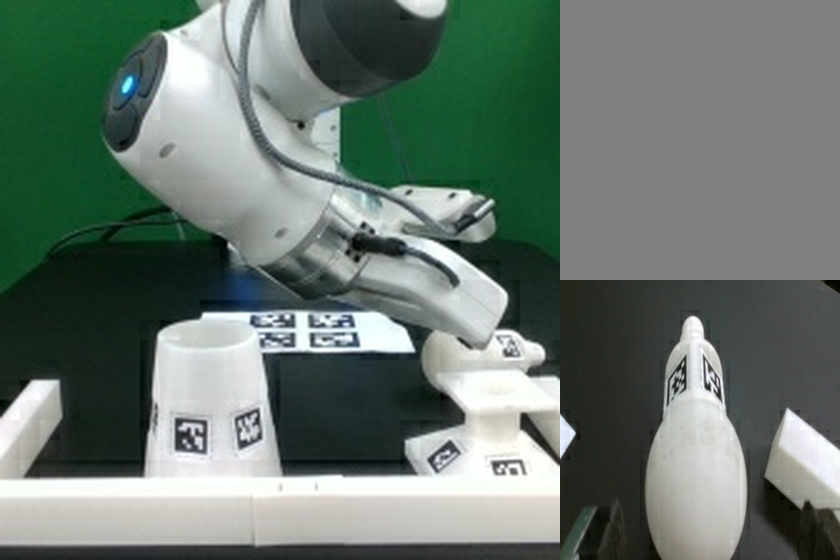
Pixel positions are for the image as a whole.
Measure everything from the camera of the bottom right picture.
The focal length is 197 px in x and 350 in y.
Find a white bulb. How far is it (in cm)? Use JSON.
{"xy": [698, 468], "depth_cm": 9.5}
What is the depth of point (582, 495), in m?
0.147
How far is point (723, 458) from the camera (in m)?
0.098
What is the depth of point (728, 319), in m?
0.216
